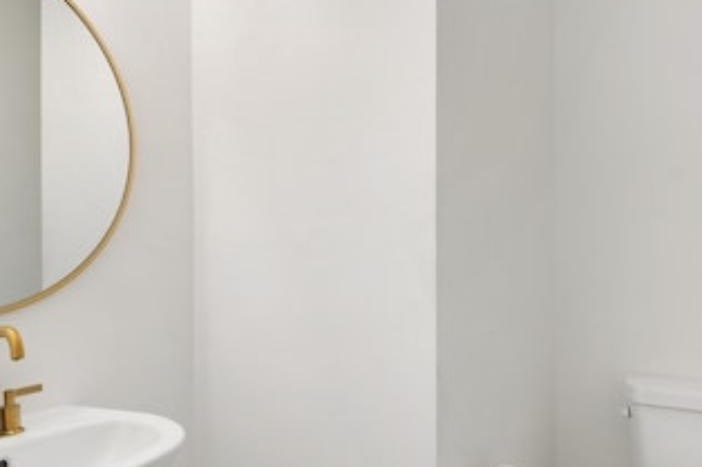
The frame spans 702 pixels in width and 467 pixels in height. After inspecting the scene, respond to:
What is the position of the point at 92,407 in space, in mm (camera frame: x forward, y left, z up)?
(1421, 566, -386)

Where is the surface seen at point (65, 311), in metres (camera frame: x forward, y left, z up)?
(1.40, 0.61, -0.17)

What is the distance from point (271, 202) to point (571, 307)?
1.10 m

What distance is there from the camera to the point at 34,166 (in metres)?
1.37

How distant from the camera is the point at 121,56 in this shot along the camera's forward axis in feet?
4.93

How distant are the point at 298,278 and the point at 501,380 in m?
0.59

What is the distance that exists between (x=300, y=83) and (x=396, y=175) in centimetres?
34

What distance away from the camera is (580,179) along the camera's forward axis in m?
2.02

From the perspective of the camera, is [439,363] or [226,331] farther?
[226,331]

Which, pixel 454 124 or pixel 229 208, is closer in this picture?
pixel 454 124

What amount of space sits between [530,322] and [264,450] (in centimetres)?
83

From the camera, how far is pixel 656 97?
1.91 meters

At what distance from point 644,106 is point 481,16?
30.0 inches

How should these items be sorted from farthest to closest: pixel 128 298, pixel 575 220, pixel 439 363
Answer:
pixel 575 220 > pixel 128 298 > pixel 439 363

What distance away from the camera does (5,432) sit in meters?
1.23

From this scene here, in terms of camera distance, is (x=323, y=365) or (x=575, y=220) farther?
(x=575, y=220)

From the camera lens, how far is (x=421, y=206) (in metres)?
1.29

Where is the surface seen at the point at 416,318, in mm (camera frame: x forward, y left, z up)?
(1296, -139, -176)

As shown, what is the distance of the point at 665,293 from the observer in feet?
6.22

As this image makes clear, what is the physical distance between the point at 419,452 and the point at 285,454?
0.37 m

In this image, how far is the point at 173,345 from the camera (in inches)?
63.5

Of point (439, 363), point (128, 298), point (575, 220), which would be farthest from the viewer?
point (575, 220)

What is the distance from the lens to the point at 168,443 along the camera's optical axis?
1174mm
